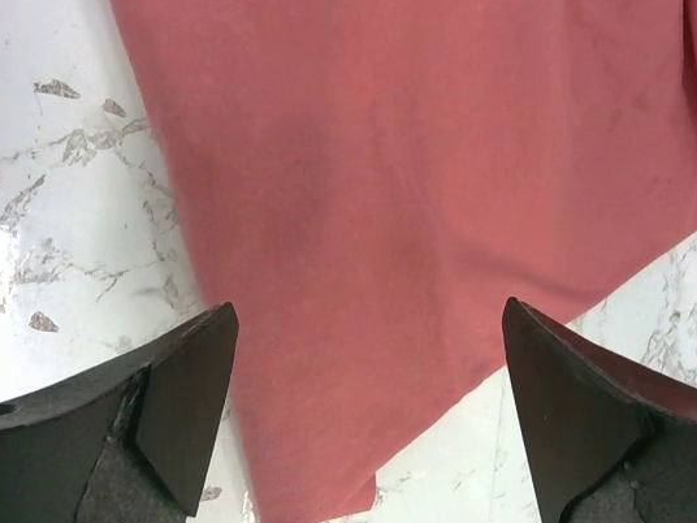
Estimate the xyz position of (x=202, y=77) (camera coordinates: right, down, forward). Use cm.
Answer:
(-6.3, -8.0, 22.2)

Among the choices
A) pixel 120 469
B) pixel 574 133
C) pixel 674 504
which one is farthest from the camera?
pixel 574 133

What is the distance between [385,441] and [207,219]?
147 millimetres

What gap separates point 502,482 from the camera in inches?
12.10

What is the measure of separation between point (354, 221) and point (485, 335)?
0.347ft

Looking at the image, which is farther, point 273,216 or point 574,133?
point 574,133

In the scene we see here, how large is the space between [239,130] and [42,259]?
95 mm

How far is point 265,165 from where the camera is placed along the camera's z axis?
0.775ft

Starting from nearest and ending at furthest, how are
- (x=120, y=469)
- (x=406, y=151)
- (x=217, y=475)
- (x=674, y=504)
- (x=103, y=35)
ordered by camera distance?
1. (x=674, y=504)
2. (x=120, y=469)
3. (x=103, y=35)
4. (x=217, y=475)
5. (x=406, y=151)

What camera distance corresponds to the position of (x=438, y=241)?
0.28 m

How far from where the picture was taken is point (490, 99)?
0.933 ft

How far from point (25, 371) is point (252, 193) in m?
0.12

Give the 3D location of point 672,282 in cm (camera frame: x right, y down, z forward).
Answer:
(23.9, 1.6, 36.2)

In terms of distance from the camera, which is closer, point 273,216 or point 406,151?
point 273,216

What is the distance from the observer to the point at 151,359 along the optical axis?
100mm

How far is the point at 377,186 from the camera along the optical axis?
26.0 centimetres

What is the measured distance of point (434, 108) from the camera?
0.886ft

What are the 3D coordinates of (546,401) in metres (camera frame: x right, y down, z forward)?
(0.044, 0.031, 0.110)

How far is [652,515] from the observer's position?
6.9 centimetres

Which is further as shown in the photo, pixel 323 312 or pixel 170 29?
pixel 323 312

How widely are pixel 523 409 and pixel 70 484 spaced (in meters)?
0.10

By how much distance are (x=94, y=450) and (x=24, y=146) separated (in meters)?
0.17

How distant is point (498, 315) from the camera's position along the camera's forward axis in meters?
0.30
